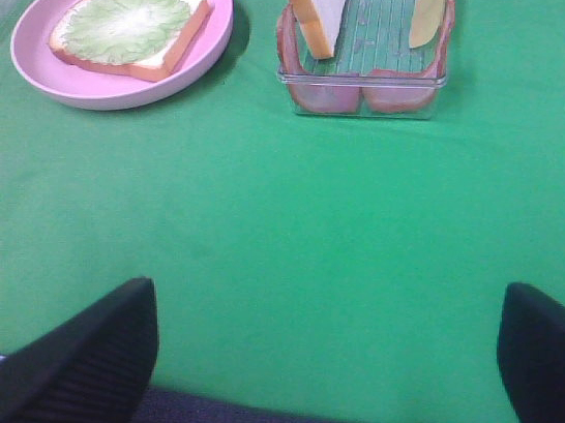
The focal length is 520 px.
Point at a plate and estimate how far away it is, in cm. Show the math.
Pixel: (75, 87)
Edge pixels: (14, 63), (232, 4)
Size in pixels = √((232 - 14)² + (63 - 4)²) = 226 px
Real size ≈ 20.1 cm
Distance from the camera = focal length · real size / size in pixels = 520 · 20.1 / 226 = 46.2 cm
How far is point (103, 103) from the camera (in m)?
0.44
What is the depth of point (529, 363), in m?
0.11
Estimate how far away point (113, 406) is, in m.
0.10
